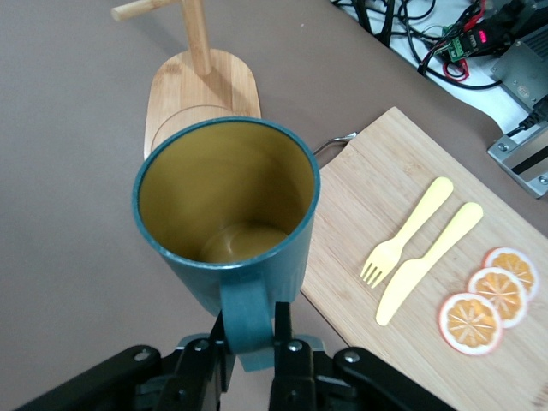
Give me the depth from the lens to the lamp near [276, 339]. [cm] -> I don't see a lamp.
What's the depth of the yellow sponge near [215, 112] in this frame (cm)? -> This image doesn't seem to have a yellow sponge in it.
